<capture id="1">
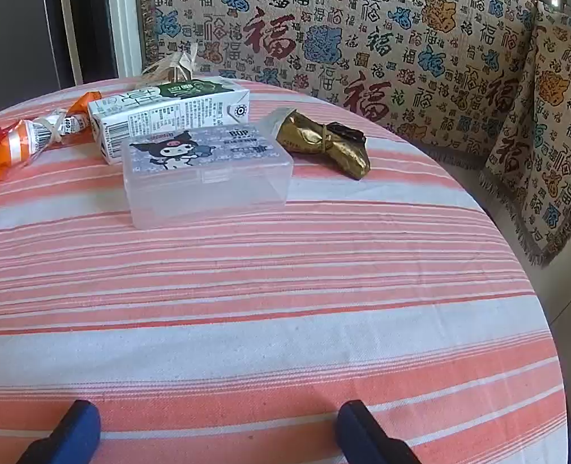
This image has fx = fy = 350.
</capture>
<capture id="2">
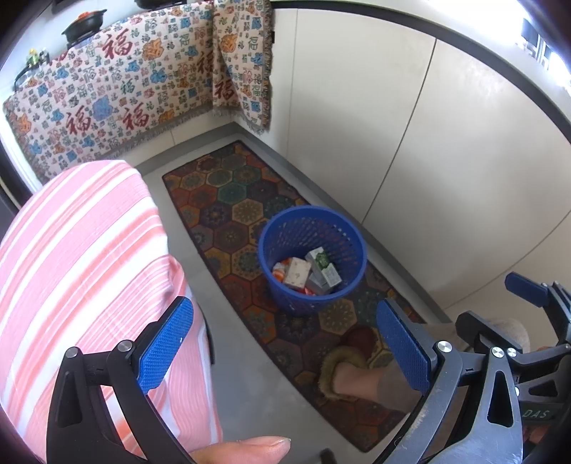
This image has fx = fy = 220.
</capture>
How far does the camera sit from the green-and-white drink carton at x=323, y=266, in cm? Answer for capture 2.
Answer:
around 61.5 cm
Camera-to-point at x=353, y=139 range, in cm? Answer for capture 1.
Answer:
around 25.5 cm
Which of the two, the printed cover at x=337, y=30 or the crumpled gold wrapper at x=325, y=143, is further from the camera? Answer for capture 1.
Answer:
the printed cover
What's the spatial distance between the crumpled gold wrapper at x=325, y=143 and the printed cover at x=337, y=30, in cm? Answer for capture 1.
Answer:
around 62.0 cm
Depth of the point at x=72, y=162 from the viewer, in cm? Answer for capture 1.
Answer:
around 21.1 cm
